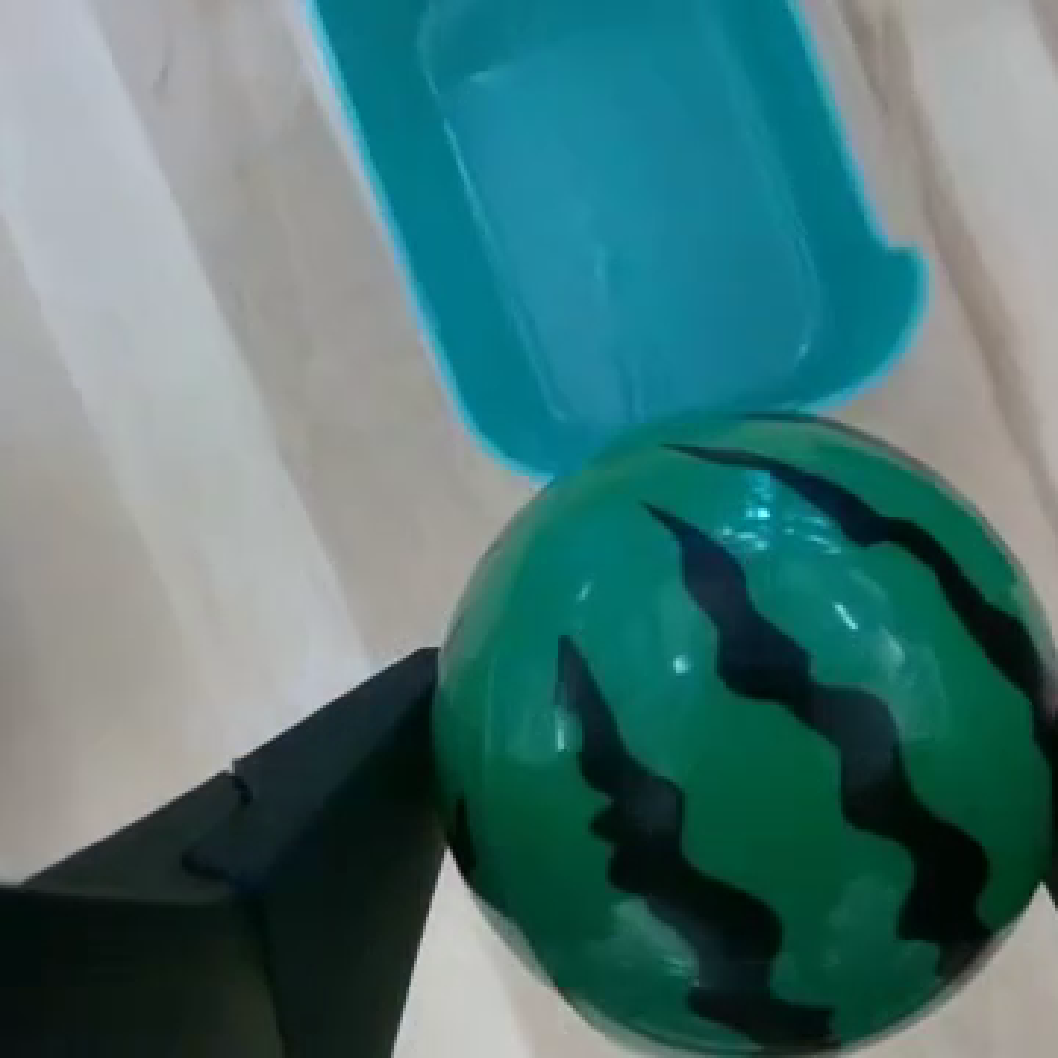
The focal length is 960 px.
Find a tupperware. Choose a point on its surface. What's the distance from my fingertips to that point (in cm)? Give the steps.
Where the fingertips would meet: pixel (748, 704), depth ~ 11.0 cm
Tupperware: pixel (609, 218), depth ~ 24.9 cm
Ahead = object depth - fingertip depth = 24.9 - 11.0 = 13.9 cm
Right of the fingertips ~ -2.3 cm
Down from the fingertips ~ -10.3 cm
Distance = sqrt(ahead**2 + right**2 + down**2) = sqrt(13.9**2 + (-2.3)**2 + (-10.3)**2) = 17.5 cm
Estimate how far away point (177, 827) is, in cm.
6.6
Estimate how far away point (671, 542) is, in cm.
7.9
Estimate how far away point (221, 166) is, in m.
0.254
